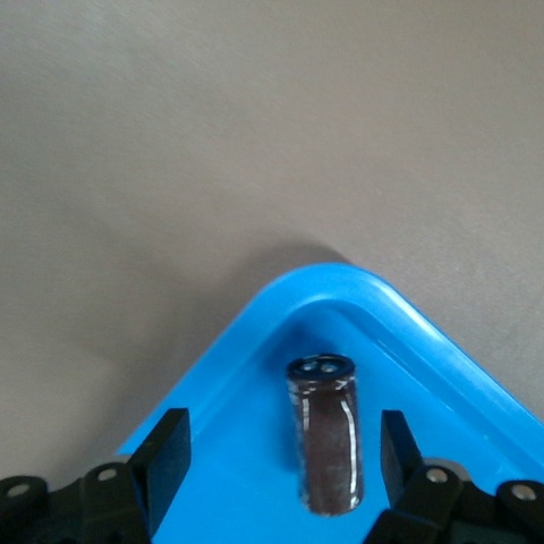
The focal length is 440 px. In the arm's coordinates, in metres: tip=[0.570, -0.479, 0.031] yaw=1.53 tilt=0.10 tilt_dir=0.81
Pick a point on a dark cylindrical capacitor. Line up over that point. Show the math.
Dark cylindrical capacitor: at (325, 442)
Going straight down, the gripper lands at: (283, 402)
Offset right in the picture ≈ 0.016 m
Offset up in the picture ≈ -0.003 m
Picture right, in the arm's axes = (cos(yaw), sin(yaw)) = (cos(1.53), sin(1.53)) = (0.041, 0.999)
Picture up, in the arm's axes = (-sin(yaw), cos(yaw)) = (-0.999, 0.041)
Move = offset right * picture right + offset up * picture up = 0.016 * (0.041, 0.999) + (-0.003) * (-0.999, 0.041) = (0.004, 0.016) m
Goal = tip + move = (0.570, -0.479) + (0.004, 0.016) = (0.574, -0.463) m
Distance to move = sqrt(0.004^2 + 0.016^2) = 0.016 m
Lined up to begin with (within 0.02 m)? 0.016 < 0.02, so yes
